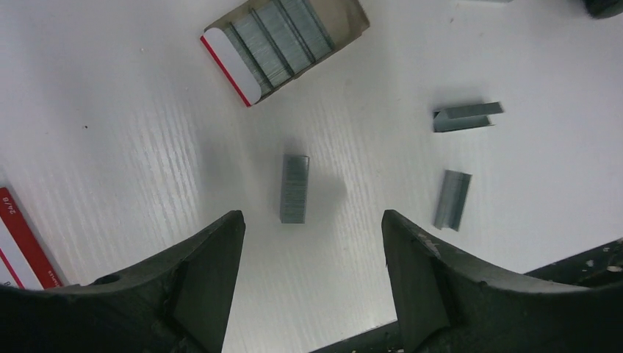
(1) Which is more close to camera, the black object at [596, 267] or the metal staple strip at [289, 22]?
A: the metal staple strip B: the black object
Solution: A
